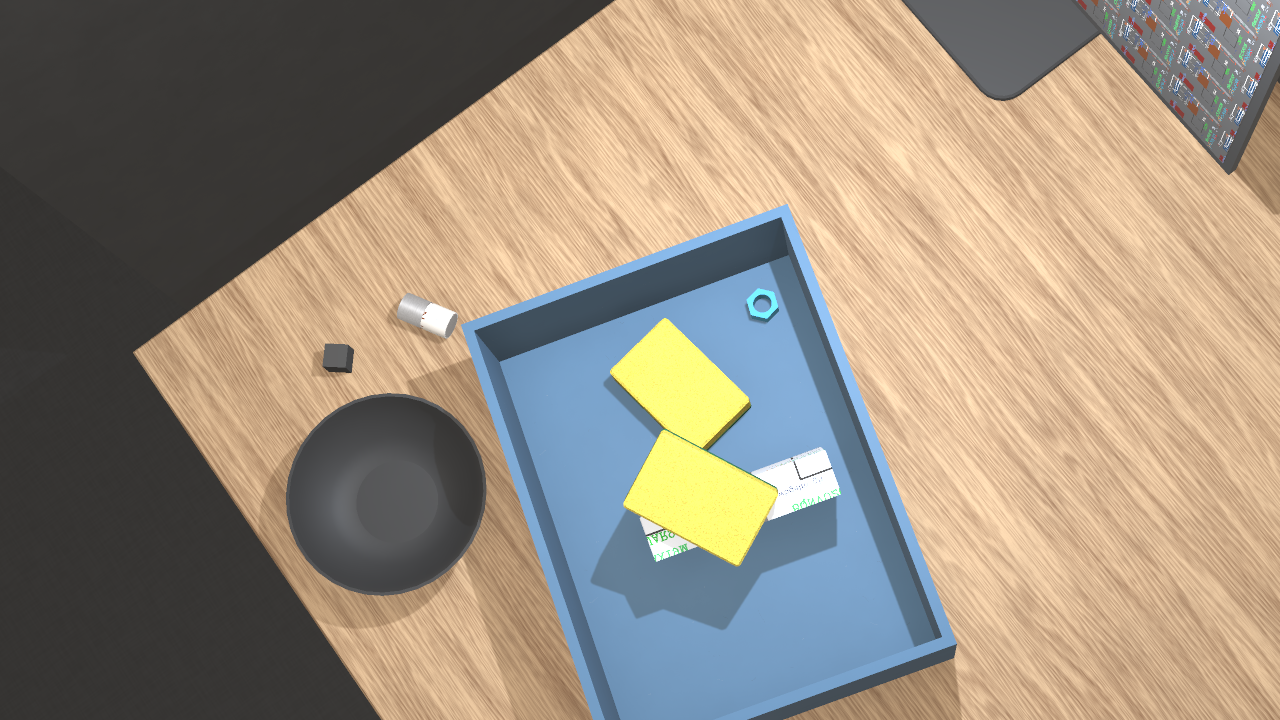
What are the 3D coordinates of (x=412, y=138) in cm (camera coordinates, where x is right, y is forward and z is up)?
(-28.1, 261.9, 27.4)

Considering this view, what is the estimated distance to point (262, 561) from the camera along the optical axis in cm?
290.3

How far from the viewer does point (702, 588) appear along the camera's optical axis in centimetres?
186.9

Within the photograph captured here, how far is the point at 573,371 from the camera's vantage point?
1.930 m

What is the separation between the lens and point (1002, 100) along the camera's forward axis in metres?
1.939

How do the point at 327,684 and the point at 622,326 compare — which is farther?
the point at 327,684

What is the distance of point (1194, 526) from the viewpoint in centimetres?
183.2

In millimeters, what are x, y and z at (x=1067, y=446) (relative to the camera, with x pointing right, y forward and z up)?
(375, 1861, -76)

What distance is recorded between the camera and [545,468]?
191.2 cm

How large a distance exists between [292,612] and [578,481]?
1087 millimetres

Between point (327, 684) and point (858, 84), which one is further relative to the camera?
point (327, 684)

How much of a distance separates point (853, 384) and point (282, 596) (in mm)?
1331

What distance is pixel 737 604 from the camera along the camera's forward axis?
6.109 feet

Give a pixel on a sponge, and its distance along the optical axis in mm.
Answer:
(680, 386), 1885 mm

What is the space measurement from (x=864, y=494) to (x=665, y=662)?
229 mm

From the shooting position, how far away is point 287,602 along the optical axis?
288.6cm

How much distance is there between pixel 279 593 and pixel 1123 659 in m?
1.408

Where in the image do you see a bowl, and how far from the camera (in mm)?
[386, 494], 1924 mm
